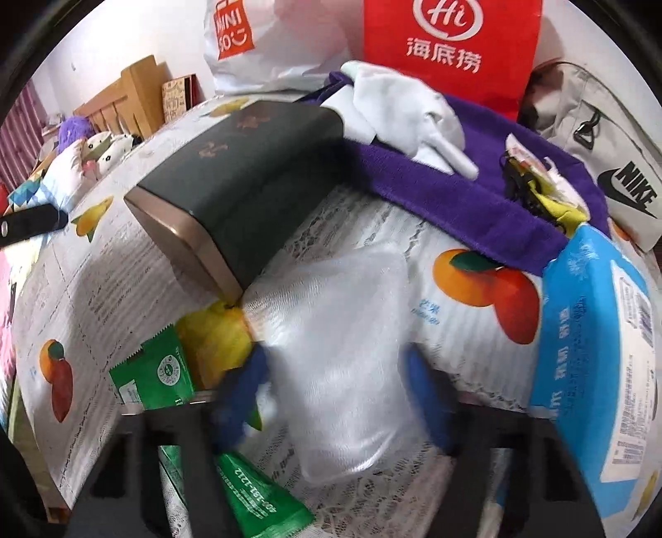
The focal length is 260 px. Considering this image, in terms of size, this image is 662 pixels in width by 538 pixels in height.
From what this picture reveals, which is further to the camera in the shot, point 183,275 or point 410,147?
point 410,147

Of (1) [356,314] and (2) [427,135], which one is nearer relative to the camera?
(1) [356,314]

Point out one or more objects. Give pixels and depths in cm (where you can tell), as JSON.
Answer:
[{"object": "blue tissue pack", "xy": [596, 372]}, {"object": "clear bubble-wrap pouch", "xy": [343, 331]}, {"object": "box", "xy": [248, 174], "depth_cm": 10.0}]

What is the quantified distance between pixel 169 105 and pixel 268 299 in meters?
0.849

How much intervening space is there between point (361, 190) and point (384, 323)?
0.101 meters

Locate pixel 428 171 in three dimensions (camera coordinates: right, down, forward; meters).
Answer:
(0.056, -0.067, 0.139)

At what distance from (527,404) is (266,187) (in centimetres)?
18.1

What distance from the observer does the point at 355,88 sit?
165 mm

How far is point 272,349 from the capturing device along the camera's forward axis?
0.402 feet

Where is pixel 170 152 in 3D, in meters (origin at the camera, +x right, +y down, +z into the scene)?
(-0.202, -0.157, 0.233)

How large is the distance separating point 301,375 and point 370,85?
214 millimetres

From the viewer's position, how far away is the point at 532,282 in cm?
13.9

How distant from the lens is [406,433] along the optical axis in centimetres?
10.1

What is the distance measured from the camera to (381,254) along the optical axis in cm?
15.1

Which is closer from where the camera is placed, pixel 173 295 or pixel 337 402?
pixel 337 402

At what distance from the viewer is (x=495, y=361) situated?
0.381 ft

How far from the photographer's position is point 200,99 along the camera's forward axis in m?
0.544

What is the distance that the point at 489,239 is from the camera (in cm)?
13.8
